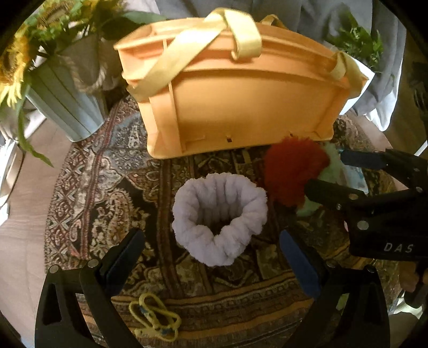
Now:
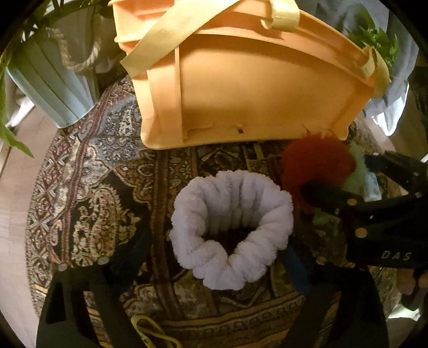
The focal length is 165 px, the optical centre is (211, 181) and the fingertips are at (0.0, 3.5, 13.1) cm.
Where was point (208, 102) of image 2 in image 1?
[200, 119]
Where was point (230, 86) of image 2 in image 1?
[216, 104]
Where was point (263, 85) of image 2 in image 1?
[244, 101]
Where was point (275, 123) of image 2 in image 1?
[259, 131]
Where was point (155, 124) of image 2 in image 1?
[158, 138]
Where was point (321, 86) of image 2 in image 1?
[297, 95]
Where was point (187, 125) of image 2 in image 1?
[184, 138]
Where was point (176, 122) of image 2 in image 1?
[175, 136]
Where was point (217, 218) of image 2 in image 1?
[208, 211]
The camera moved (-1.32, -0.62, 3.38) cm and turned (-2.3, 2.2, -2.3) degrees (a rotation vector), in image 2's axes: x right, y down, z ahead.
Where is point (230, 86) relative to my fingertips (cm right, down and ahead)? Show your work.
In image 1: (216, 104)
Lens distortion: too large to triangulate
Depth by eye ≈ 11.4 cm
Right of the camera ≈ 1.5 cm
Down from the camera ≈ -7.6 cm
From the fingertips = (right, down, depth) - fingertips = (1.5, -7.6, 11.4) - (0.0, 3.5, 13.1) = (1.5, -11.1, -1.7) cm
Would the fingertips close on that exact spot? no
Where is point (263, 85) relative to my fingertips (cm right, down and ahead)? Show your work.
In image 1: (244, 101)
Lens distortion: too large to triangulate
Depth by eye ≈ 11.6 cm
Right of the camera ≈ 4.4 cm
Down from the camera ≈ -8.0 cm
From the fingertips = (right, down, depth) - fingertips = (4.4, -8.0, 11.6) - (0.0, 3.5, 13.1) = (4.4, -11.5, -1.5) cm
Would the fingertips close on that exact spot? no
